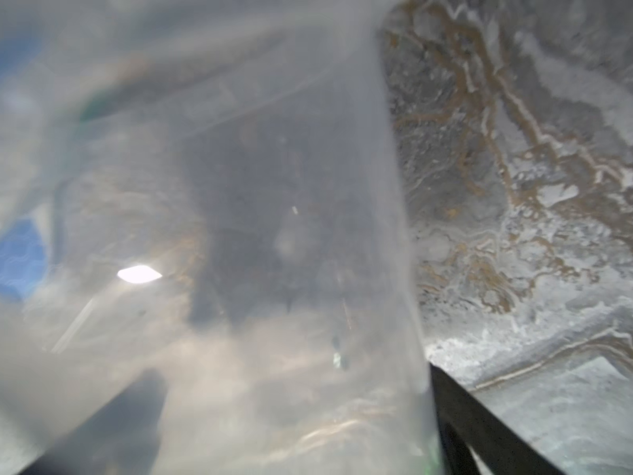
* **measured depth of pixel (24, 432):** 11 cm.
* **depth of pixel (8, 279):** 9 cm.
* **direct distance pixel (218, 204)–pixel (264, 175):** 2 cm.
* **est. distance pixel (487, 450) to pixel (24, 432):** 18 cm.
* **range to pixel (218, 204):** 9 cm.
